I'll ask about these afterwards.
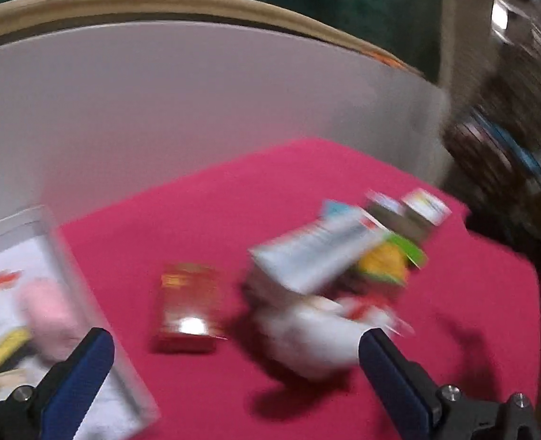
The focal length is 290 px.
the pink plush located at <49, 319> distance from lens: 0.154 metres
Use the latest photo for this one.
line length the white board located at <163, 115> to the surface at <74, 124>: 0.132 metres
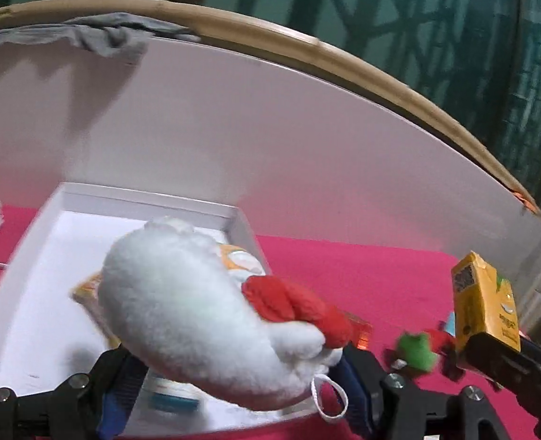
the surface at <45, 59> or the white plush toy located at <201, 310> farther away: the surface at <45, 59>
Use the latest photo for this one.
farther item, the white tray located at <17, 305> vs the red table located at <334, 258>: the red table
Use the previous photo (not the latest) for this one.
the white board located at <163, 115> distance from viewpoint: 0.381 metres
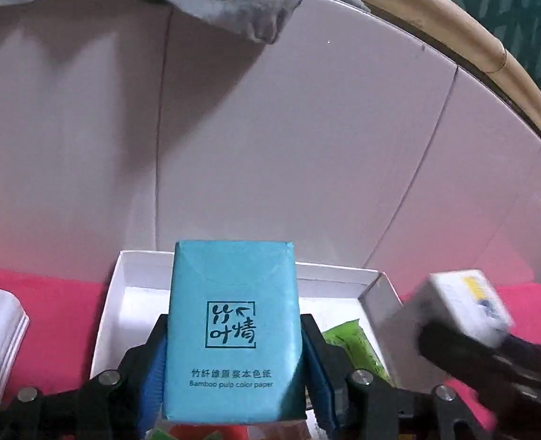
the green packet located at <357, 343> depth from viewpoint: 0.212 metres
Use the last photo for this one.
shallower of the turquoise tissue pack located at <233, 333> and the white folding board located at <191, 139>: the turquoise tissue pack
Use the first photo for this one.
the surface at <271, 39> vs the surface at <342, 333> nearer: the surface at <342, 333>
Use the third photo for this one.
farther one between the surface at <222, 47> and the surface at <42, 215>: the surface at <42, 215>
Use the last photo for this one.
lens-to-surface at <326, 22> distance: 0.140 metres
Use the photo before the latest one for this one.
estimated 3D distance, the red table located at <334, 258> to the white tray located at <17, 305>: 0.435 metres
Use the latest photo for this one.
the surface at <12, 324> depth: 0.136 metres
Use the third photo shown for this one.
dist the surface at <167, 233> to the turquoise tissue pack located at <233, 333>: 0.134 metres
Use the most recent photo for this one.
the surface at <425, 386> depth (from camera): 0.115 metres
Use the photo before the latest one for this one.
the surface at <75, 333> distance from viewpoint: 0.192 metres
